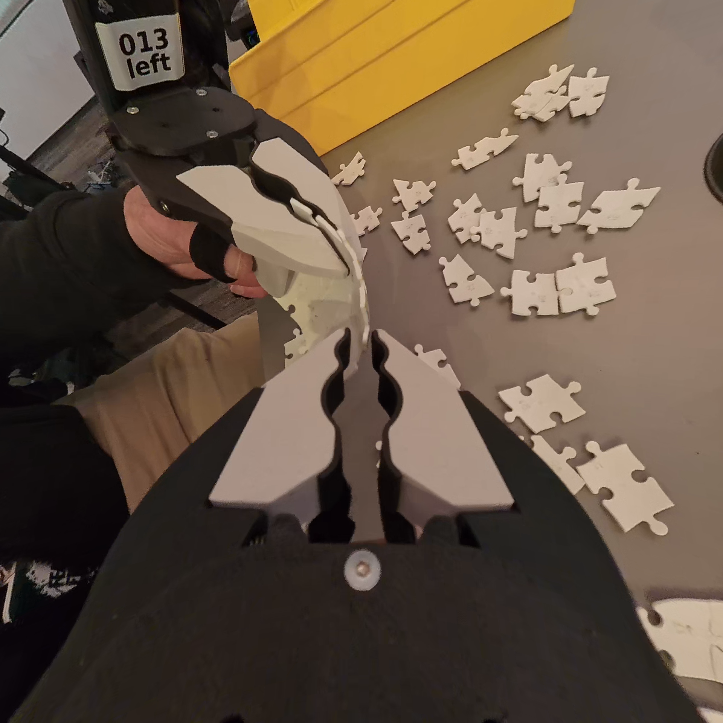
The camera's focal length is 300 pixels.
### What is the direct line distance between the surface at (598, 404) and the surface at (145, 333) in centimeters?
192.0 cm

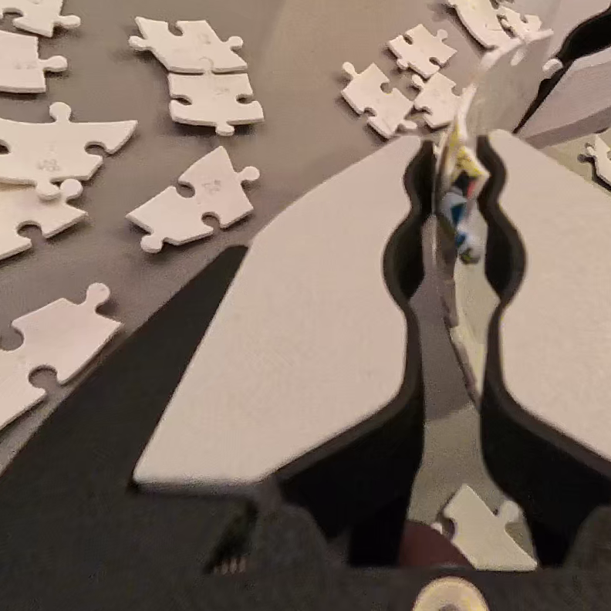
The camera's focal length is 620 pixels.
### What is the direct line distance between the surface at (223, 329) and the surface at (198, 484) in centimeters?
2.1 cm

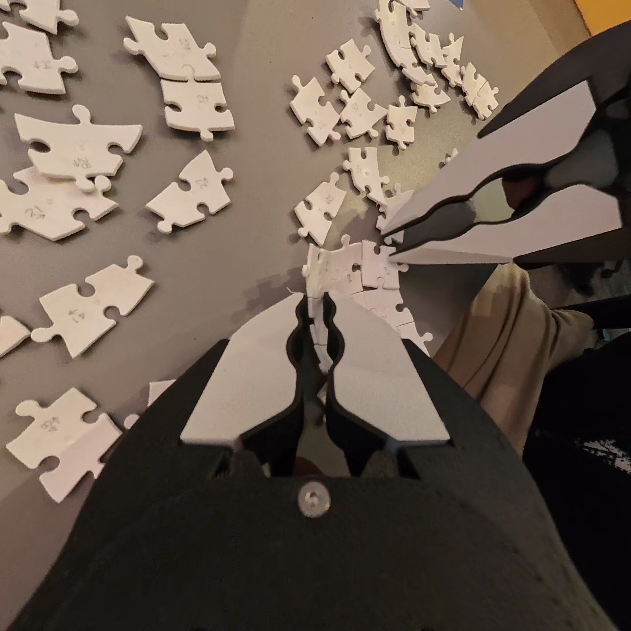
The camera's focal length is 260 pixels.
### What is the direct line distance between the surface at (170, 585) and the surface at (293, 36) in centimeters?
23.8 cm

